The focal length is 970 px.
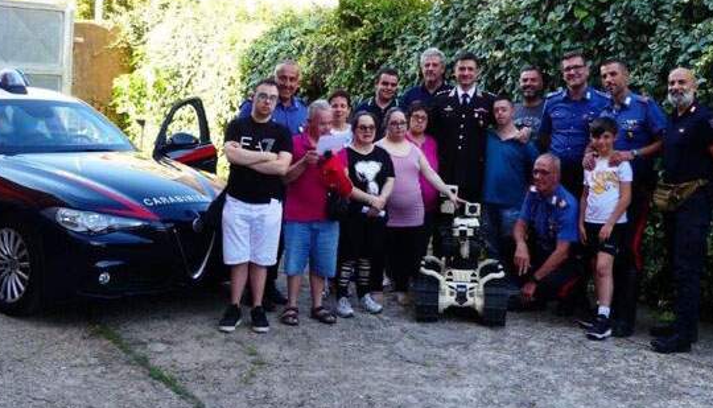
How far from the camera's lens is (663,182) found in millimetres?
6343

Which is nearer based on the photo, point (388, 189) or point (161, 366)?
point (161, 366)

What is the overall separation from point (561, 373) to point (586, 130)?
193 cm

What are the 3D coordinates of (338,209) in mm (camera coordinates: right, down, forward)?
(-117, 34, 6339)

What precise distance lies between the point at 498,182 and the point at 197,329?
255cm

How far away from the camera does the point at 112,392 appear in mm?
4970

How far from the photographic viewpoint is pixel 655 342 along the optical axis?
20.9 ft

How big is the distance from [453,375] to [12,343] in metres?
2.59

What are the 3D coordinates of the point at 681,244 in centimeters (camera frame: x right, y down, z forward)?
(207, 26, 625)

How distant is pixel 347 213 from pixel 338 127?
0.82m

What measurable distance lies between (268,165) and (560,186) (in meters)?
2.16

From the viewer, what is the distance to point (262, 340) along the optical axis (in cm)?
606

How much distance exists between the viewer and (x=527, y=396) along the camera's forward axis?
5.32 meters

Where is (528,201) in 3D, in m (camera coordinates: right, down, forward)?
(1.24, -0.02, 7.00)

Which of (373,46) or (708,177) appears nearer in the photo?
(708,177)

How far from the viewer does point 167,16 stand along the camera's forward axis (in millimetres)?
17174

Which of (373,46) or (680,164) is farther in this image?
(373,46)

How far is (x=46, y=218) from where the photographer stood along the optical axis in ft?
19.6

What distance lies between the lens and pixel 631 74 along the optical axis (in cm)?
742

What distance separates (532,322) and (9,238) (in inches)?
143

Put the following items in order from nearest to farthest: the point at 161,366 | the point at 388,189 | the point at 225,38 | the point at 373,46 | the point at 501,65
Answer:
the point at 161,366 → the point at 388,189 → the point at 501,65 → the point at 373,46 → the point at 225,38

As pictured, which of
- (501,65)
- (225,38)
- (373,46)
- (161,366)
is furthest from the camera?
(225,38)

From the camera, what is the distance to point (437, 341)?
631 cm
